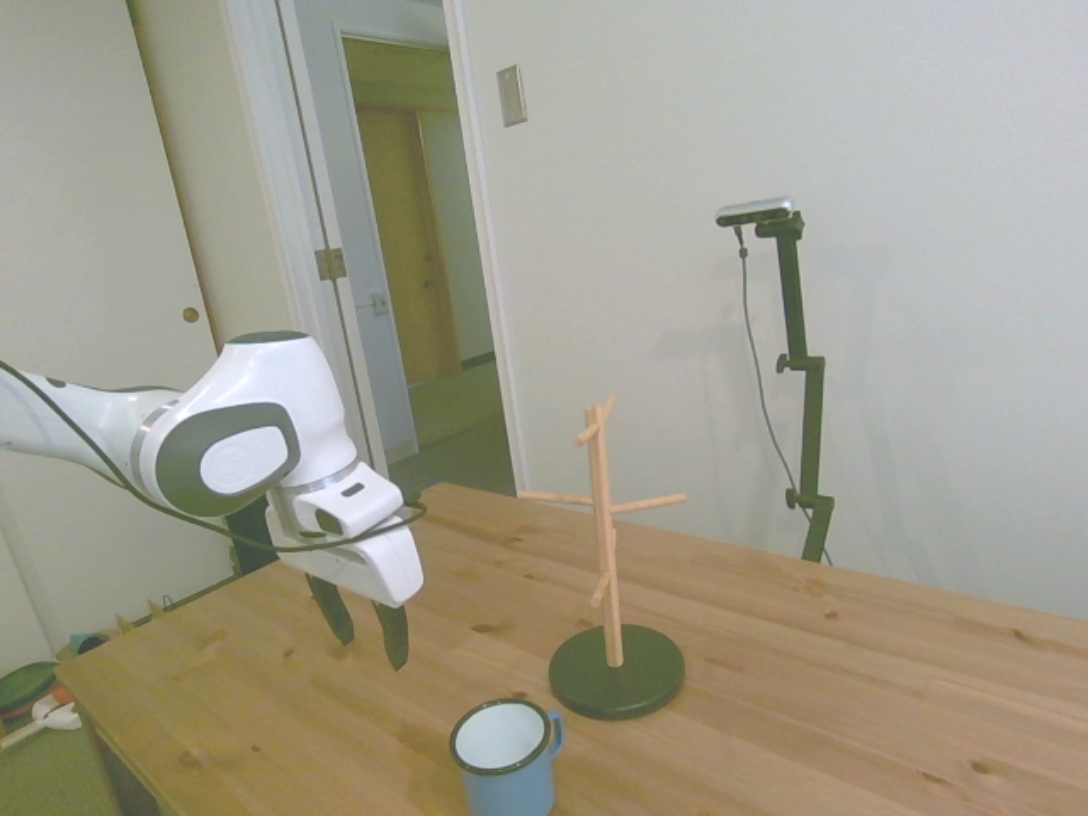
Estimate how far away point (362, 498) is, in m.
0.597
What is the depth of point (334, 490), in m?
0.604
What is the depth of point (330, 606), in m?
0.709
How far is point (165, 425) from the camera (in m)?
0.513
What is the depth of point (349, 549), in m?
0.623
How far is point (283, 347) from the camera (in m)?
0.567
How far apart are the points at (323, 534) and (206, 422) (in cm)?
16.5
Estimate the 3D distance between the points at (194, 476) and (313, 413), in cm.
11.1
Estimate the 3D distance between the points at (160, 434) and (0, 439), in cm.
11.6
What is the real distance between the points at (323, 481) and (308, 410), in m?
0.067
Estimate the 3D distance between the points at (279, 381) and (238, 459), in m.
0.076
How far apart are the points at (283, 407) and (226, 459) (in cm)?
6.3
